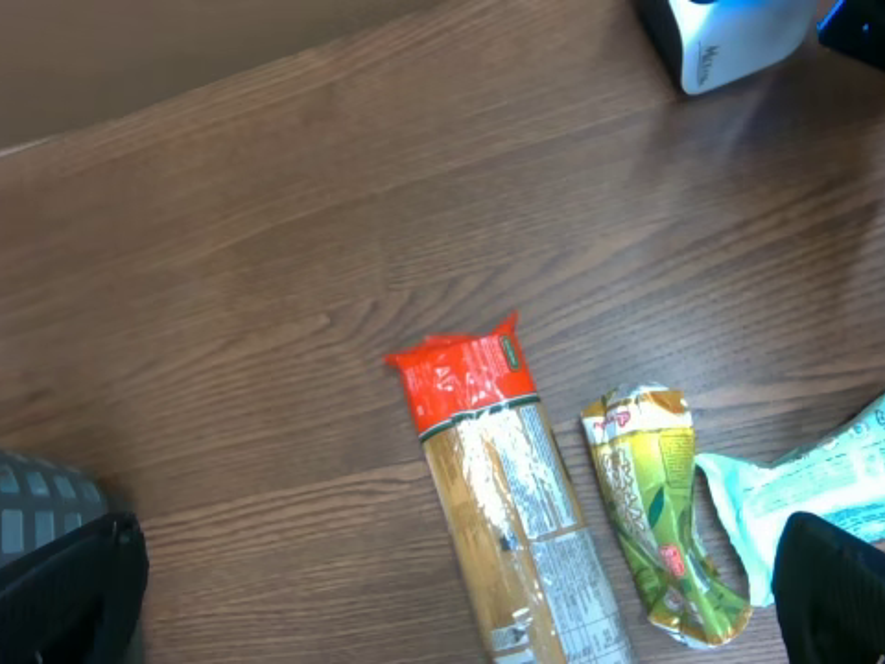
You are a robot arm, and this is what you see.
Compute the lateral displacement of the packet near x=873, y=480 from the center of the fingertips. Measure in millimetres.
Right 230 millimetres.

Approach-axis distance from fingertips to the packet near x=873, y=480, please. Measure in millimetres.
185 millimetres.

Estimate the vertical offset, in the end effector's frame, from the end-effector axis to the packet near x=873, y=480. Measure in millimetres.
Down 142 millimetres.

